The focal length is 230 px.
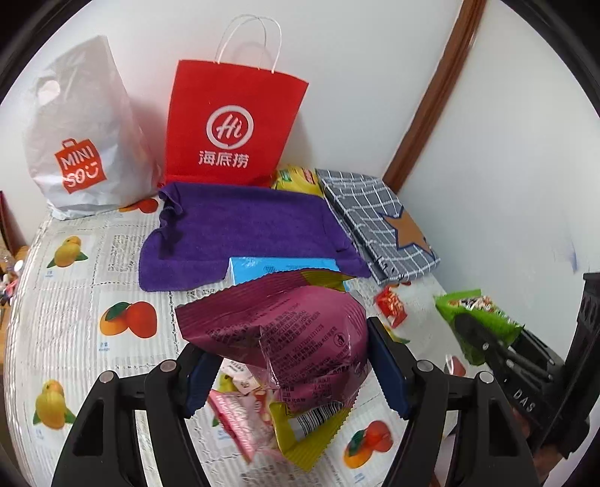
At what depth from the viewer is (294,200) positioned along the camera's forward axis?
494 millimetres

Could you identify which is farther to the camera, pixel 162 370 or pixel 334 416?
pixel 334 416

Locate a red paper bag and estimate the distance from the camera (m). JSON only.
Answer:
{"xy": [232, 124], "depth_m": 0.341}

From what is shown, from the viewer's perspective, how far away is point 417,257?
510 mm

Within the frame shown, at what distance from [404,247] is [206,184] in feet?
1.550

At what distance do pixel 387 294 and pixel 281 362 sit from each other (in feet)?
1.127

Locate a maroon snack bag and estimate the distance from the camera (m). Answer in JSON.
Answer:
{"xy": [285, 329], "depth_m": 0.081}

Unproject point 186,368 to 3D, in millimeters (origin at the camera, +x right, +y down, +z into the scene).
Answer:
(-39, 39, 70)

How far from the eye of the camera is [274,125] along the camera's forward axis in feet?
1.206

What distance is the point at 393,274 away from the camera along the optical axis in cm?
41.0

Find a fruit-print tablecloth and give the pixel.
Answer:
(75, 299)

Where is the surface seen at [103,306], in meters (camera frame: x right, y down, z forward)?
(-0.250, 0.060, 0.217)

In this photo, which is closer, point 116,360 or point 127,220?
point 116,360

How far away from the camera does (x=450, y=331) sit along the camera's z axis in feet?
1.324

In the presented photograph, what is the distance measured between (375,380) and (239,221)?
0.350 m

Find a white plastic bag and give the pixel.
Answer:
(82,138)

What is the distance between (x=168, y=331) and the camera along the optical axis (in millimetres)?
240

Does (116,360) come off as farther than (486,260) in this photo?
No

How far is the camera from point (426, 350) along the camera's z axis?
1.143 ft

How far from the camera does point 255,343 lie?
0.267 ft

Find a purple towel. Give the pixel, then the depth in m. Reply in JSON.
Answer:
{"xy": [244, 229], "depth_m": 0.405}

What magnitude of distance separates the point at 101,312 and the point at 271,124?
1.328 feet
